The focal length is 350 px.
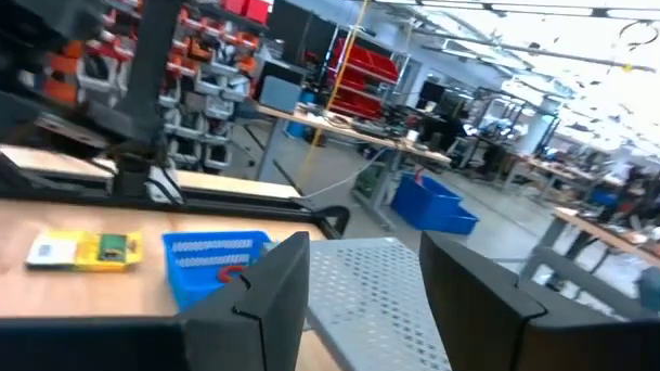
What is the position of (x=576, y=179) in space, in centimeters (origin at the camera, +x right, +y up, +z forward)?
(324.4, 7.8, 458.3)

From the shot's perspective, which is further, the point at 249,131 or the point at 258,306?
the point at 249,131

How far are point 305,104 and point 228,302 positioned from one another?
2.586 m

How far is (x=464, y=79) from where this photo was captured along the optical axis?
16.196 ft

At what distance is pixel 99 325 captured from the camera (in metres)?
0.035

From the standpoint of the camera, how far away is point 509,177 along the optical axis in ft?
16.611

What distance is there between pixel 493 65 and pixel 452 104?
0.901 meters

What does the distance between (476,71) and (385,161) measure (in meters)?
2.672

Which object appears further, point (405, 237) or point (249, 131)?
point (249, 131)

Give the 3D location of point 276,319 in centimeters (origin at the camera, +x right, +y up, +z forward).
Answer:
(-1.0, -2.6, 6.7)

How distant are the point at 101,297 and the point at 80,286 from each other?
2.9cm

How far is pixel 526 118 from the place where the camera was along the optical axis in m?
4.854

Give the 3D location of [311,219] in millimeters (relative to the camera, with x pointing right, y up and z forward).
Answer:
(-40, -74, 759)

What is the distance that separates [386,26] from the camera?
480.2 cm

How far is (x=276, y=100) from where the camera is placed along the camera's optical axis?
2.167 meters

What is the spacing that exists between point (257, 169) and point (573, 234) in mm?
2412

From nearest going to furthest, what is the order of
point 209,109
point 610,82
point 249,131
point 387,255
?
point 387,255 < point 209,109 < point 249,131 < point 610,82

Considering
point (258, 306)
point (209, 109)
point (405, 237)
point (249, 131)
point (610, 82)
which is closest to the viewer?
point (258, 306)

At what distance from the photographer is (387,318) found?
0.324 meters

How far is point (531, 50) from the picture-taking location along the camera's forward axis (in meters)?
4.577

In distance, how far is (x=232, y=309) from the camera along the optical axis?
6.0 centimetres

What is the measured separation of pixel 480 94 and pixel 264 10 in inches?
151.03

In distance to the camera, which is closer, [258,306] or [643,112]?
[258,306]
